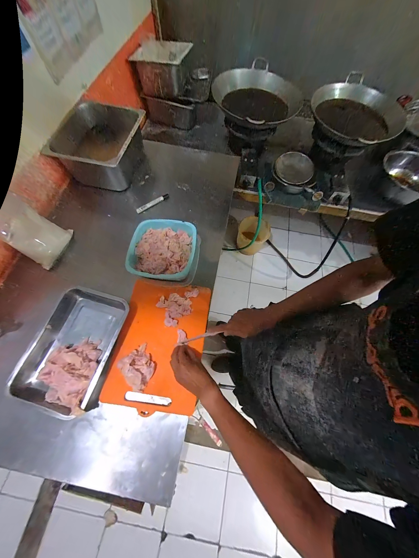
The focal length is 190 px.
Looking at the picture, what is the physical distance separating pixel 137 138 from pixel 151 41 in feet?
3.056

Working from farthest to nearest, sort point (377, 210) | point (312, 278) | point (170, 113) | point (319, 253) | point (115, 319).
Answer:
point (319, 253) → point (312, 278) → point (170, 113) → point (377, 210) → point (115, 319)

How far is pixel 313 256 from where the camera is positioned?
162.9 centimetres

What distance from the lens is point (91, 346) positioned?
21.16 inches

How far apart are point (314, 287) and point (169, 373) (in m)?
0.445

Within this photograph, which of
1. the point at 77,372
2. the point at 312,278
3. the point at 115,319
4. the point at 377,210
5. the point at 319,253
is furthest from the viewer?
the point at 319,253

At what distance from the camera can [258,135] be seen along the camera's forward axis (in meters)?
1.022

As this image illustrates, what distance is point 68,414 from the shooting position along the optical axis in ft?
1.502

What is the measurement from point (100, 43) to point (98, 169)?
26.39 inches

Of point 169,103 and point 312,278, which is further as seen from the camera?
point 312,278

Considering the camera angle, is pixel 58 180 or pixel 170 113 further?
pixel 170 113

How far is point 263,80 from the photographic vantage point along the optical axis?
3.658 ft

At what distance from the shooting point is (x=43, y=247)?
597 millimetres

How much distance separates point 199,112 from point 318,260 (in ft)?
4.595

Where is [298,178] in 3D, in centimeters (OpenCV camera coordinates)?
(47.9, -53.8, 101.8)

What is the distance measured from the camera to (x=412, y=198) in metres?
1.008

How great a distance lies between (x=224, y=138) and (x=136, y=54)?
61.9 cm

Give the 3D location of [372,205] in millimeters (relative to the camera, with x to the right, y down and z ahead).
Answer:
(875, -395, 1020)

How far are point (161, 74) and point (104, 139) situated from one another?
0.569m

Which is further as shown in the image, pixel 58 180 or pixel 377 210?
pixel 377 210

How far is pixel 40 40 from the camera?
0.572 m

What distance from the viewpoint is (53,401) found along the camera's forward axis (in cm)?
47.2

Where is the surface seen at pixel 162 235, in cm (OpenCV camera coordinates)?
(-15.8, -14.6, 63.8)
